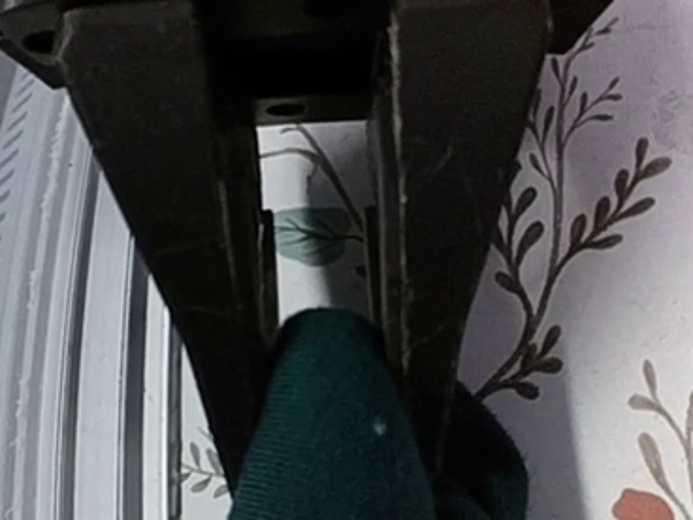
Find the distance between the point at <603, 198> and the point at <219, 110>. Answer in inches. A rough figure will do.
3in
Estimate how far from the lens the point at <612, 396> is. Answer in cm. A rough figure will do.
10cm
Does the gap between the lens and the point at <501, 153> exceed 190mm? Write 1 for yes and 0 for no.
0
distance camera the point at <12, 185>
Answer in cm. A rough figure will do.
24cm
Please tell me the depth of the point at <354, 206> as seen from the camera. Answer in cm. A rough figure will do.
14cm
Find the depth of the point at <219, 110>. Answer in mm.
77mm
